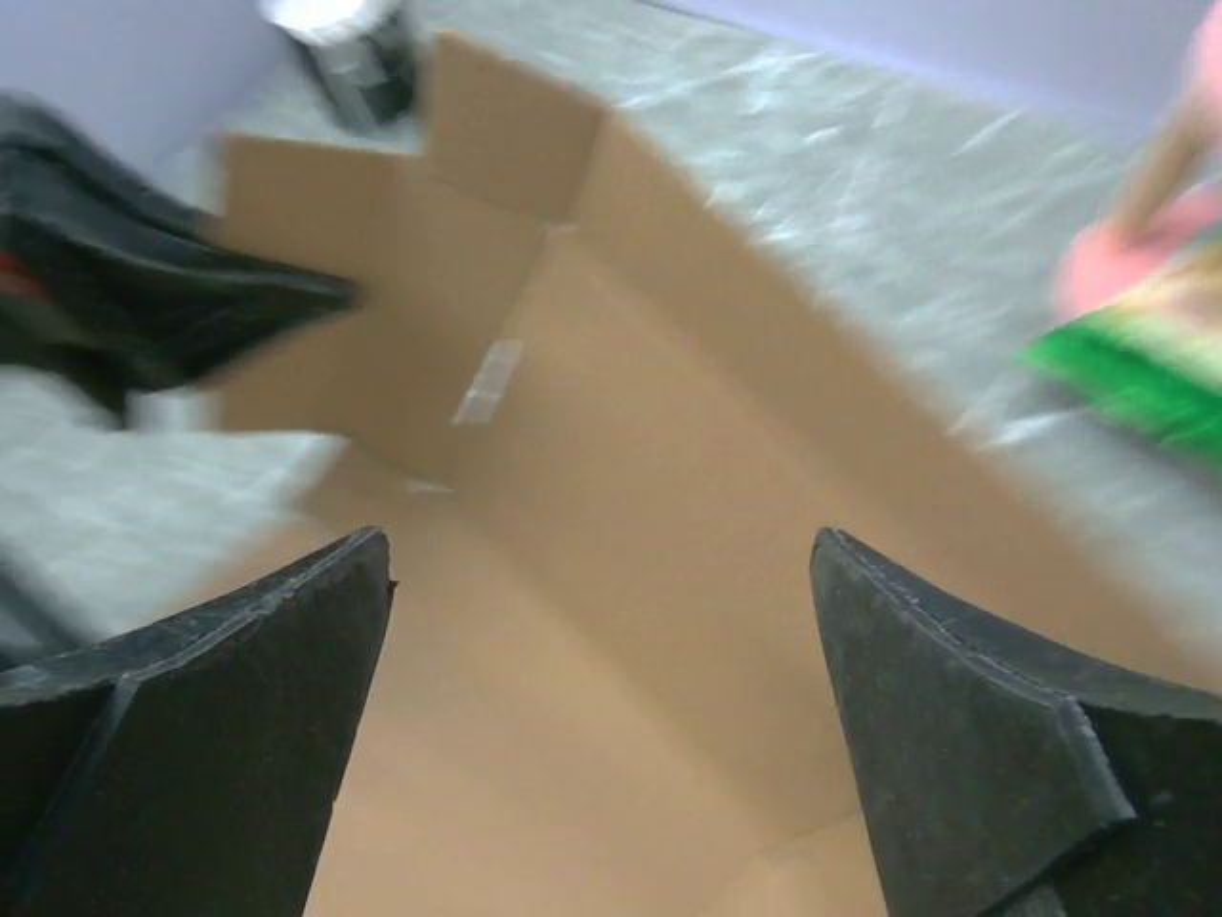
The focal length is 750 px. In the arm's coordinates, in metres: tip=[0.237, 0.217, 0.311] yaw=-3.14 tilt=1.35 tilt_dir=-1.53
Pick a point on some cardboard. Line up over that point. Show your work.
Cardboard: at (600, 734)
Going straight down, the gripper lands at: (697, 727)
Error right in the picture ≈ -0.054 m
Error up in the picture ≈ -0.002 m
Picture right, in the arm's axes = (cos(yaw), sin(yaw)) = (cos(-3.14), sin(-3.14)) = (-1.000, -0.002)
Picture up, in the arm's axes = (-sin(yaw), cos(yaw)) = (0.002, -1.000)
Move = error right × picture right + error up × picture up = -0.054 × (-1.000, -0.002) + (-0.002) × (0.002, -1.000) = (0.054, 0.002) m
New position = tip + move = (0.237, 0.217) + (0.054, 0.002) = (0.291, 0.219) m
Length of the move = √(0.054² + 0.002²) = 0.054 m
Lined up before the move (within 0.02 m)? 0.054 ≥ 0.02, so no
